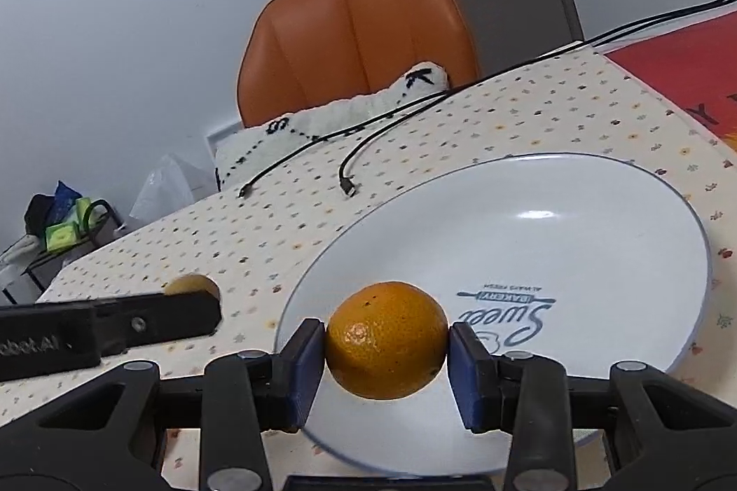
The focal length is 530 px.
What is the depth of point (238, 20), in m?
1.623
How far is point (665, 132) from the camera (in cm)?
33.2
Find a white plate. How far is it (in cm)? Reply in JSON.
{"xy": [578, 260], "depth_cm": 25.7}
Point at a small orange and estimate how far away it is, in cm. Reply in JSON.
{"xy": [387, 336], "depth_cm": 13.0}
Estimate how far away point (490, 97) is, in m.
0.508
